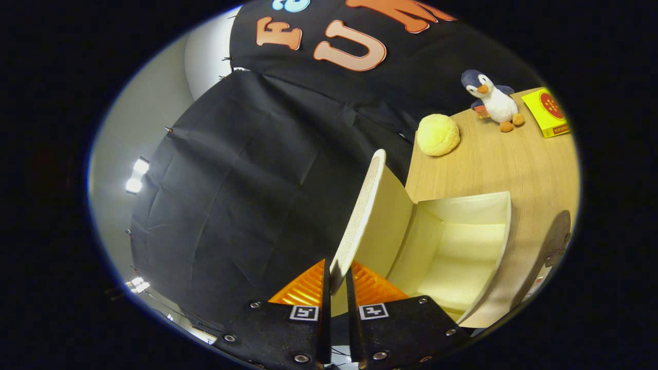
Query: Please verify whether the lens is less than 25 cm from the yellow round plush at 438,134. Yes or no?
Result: No
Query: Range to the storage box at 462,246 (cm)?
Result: Its depth is about 28.6 cm.
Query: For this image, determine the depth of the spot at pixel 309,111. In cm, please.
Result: Somewhere near 81.8 cm.
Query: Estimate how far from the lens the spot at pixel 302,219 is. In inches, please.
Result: Roughly 30.5 in.
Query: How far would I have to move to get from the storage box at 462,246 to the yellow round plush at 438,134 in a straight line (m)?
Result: approx 0.372 m
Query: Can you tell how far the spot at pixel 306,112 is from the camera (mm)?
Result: 819 mm.
